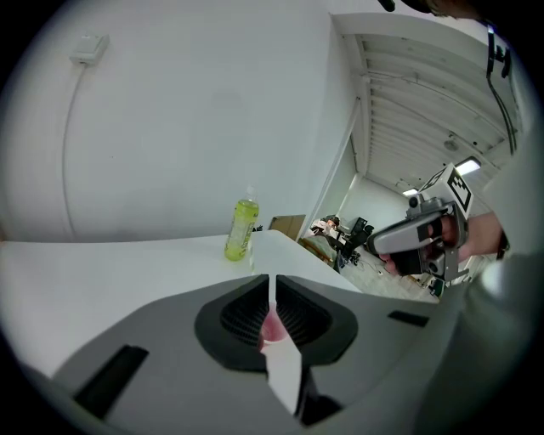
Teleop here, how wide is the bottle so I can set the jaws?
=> 5.5cm
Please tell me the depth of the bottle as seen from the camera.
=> 30.8cm
